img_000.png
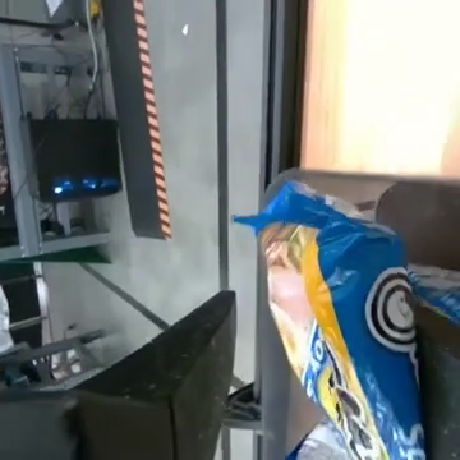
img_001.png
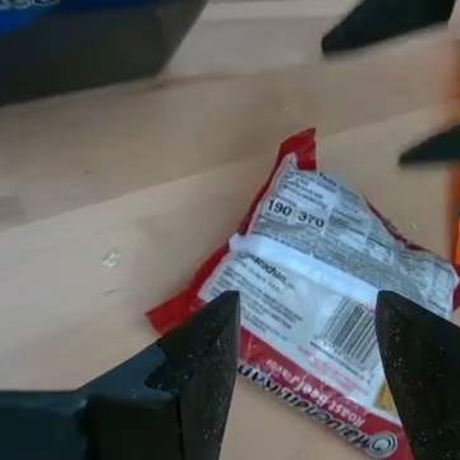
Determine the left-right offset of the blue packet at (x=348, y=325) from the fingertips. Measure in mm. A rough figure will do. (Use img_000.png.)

Right: 7 mm

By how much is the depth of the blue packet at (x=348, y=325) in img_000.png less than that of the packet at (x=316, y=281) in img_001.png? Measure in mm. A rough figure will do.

98 mm

